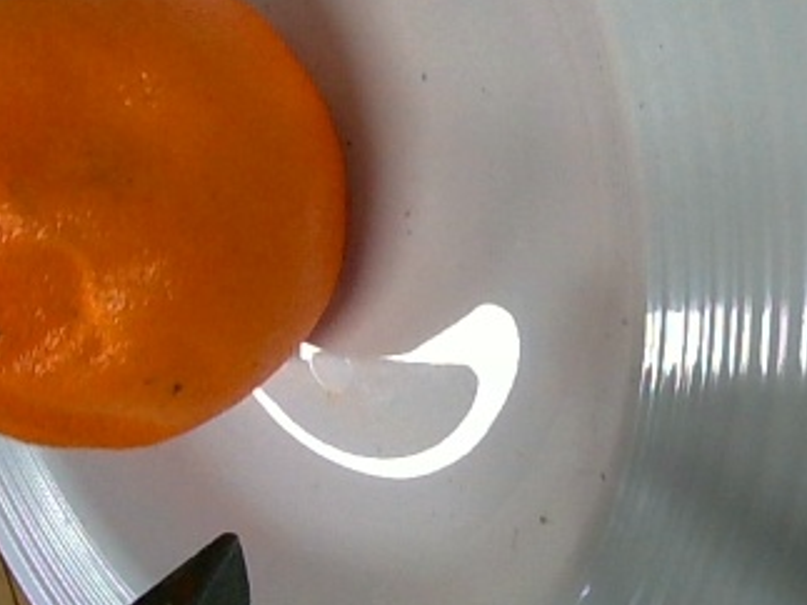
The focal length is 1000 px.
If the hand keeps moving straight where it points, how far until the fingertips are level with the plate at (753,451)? 7 millimeters
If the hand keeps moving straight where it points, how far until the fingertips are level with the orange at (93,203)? 43 millimeters
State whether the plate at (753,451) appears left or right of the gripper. Right
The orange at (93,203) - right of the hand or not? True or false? False
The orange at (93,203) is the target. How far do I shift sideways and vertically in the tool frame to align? 67 millimeters left, then 21 millimeters up
